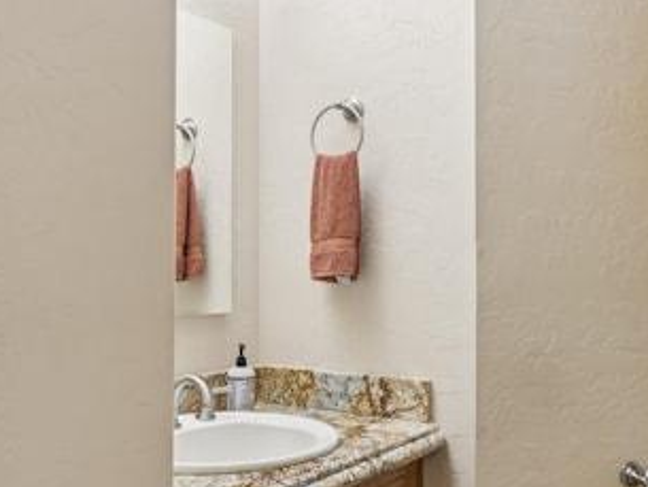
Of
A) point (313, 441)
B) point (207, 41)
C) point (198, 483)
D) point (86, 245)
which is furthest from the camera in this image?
point (207, 41)

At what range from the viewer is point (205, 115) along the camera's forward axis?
6.83 feet

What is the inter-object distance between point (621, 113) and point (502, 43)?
371 mm

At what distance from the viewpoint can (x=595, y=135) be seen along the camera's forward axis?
1.91 m

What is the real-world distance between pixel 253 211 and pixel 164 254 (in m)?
1.23

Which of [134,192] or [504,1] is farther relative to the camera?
[504,1]

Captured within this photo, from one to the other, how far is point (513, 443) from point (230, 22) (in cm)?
133

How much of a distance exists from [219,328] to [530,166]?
3.02 feet

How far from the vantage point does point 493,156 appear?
1.84 m

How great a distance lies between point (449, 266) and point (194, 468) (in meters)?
0.79

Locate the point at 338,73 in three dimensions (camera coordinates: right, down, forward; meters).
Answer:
(0.05, -0.45, 2.10)

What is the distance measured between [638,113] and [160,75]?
140 centimetres

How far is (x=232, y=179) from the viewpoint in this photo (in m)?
2.16

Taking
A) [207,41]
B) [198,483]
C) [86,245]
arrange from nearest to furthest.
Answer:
[86,245]
[198,483]
[207,41]

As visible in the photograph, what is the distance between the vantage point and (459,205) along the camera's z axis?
186 cm

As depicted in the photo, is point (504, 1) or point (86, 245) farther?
point (504, 1)

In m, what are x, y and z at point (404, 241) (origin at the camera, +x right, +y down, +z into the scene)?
(0.21, 0.00, 1.97)

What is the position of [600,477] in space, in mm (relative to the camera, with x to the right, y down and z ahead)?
(705, 598, 1892)

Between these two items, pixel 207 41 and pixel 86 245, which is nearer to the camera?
pixel 86 245

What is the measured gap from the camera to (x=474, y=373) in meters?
1.81

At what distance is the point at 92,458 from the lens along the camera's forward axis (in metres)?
0.90

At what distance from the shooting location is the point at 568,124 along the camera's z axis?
190 cm

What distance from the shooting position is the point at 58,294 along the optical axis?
87 centimetres
